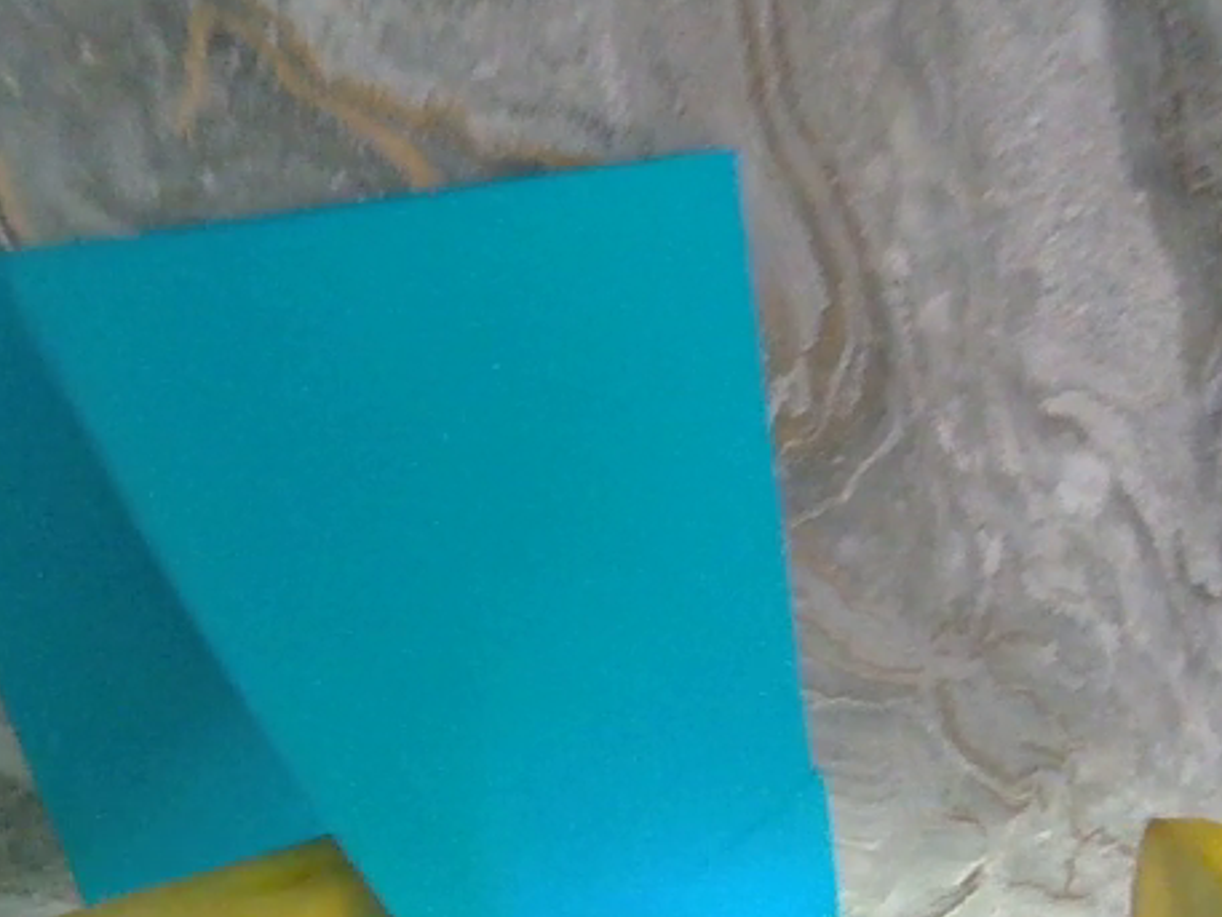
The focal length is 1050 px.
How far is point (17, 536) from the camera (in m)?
0.091
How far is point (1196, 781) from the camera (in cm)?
30.6
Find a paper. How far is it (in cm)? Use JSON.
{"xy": [429, 621], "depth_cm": 12.0}
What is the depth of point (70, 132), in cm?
9.1
